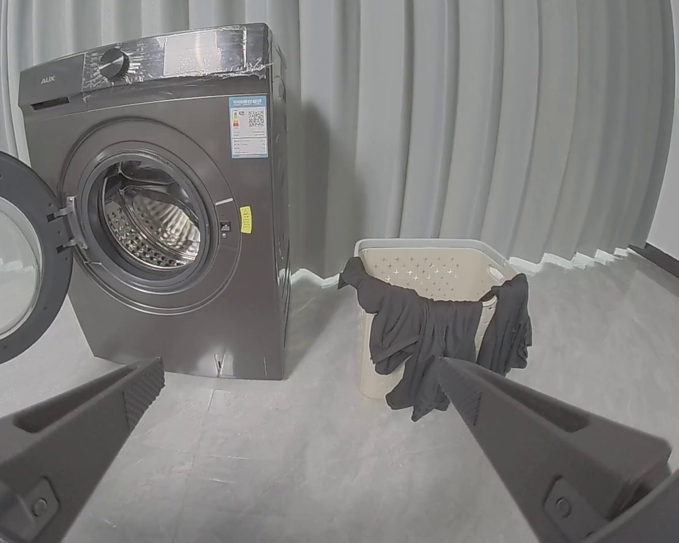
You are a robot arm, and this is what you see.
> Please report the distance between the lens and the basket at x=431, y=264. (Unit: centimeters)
84.8 cm
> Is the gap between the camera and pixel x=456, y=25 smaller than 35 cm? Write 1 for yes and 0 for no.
0
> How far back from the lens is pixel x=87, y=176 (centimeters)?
47.0 cm
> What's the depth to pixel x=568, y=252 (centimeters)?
139.8 cm
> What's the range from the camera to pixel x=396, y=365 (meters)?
0.638 m
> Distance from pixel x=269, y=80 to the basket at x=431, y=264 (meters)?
0.641 m
